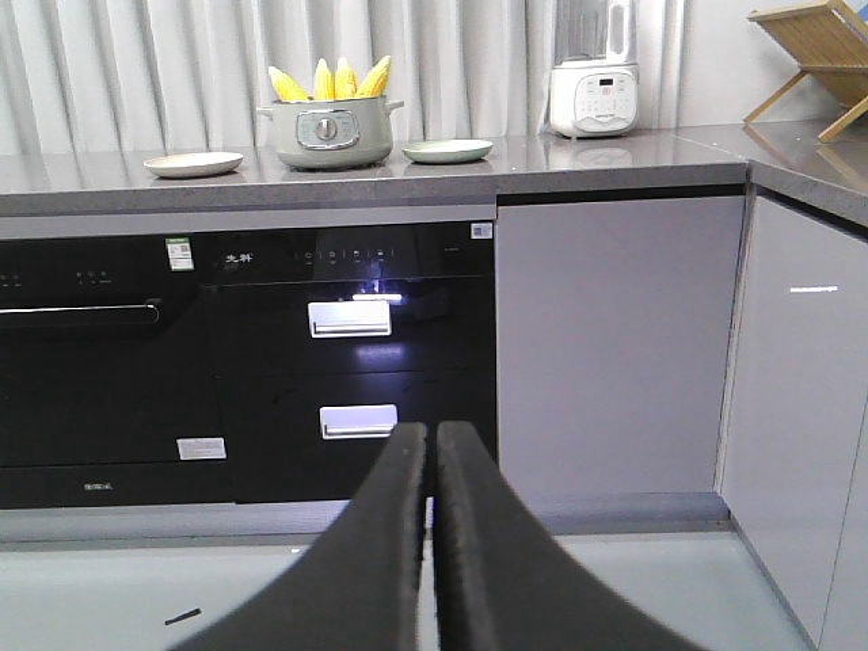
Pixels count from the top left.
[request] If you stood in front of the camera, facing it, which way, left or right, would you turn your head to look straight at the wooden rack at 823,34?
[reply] Left.
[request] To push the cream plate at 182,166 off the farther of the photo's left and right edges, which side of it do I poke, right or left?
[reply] Left.
